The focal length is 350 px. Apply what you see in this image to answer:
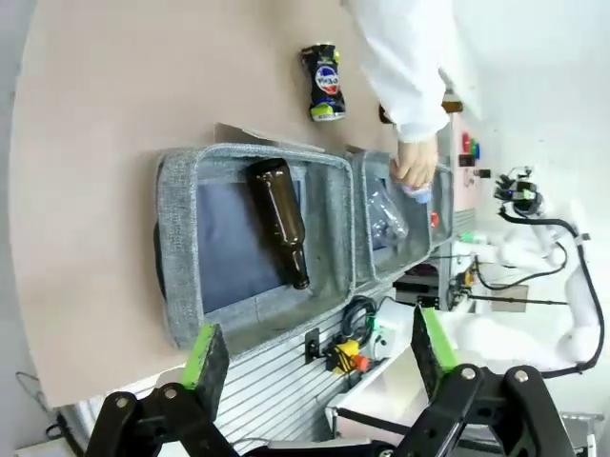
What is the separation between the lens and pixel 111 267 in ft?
1.01

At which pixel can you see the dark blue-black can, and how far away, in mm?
(327, 82), 514 mm

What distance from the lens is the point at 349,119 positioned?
653 millimetres

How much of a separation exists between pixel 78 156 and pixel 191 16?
220mm

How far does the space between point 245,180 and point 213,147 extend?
133mm

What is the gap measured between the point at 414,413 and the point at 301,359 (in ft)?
2.35

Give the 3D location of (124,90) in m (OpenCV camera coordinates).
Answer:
(-0.186, -0.147, 0.300)

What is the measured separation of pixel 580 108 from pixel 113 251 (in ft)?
12.34

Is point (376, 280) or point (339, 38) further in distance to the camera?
point (339, 38)

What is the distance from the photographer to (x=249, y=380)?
660mm

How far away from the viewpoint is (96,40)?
0.26 meters

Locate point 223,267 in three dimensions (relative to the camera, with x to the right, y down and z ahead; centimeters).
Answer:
(-10.2, 4.2, 42.2)

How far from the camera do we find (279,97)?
489 millimetres

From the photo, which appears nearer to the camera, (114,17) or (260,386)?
(114,17)

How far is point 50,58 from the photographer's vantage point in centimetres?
22.9

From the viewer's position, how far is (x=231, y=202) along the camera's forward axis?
0.42 metres

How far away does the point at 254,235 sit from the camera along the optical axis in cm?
46.0

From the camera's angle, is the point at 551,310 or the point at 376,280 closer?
the point at 376,280
